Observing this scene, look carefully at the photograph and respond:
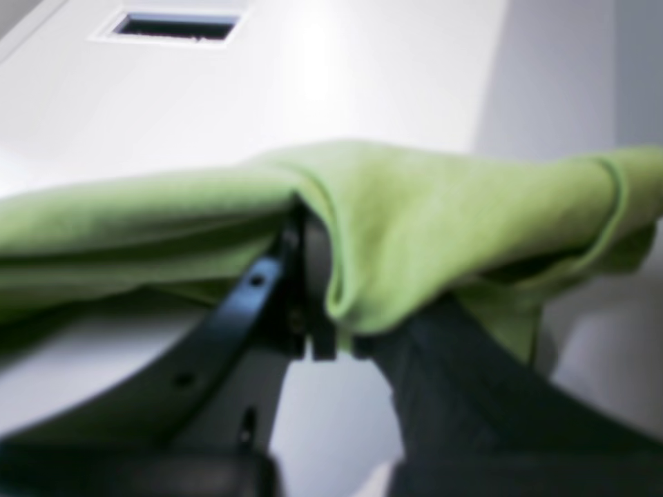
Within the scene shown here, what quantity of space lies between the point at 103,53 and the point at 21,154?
0.189 meters

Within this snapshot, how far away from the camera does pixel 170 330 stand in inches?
11.36

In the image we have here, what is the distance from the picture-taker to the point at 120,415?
51 millimetres

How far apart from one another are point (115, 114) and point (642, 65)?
1.855 feet

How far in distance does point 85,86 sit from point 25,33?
0.230 metres

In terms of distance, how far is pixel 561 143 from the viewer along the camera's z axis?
0.328 m

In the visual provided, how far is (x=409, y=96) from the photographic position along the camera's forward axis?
1.269 ft

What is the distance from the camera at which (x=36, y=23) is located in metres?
0.605

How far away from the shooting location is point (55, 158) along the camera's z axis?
1.395 feet

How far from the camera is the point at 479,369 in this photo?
0.061 m

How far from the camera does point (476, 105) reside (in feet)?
1.203

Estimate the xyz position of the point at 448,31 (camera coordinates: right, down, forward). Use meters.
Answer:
(0.136, -0.251, 0.435)

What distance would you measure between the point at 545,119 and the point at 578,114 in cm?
3.0

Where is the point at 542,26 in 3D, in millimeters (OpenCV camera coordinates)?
(235, -247, 415)

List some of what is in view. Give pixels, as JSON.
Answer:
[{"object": "t-shirt", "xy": [434, 213]}]

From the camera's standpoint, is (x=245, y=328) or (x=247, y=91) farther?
(x=247, y=91)

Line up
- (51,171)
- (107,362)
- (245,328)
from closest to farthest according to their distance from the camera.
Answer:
(245,328) < (107,362) < (51,171)

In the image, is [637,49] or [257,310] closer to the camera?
[257,310]
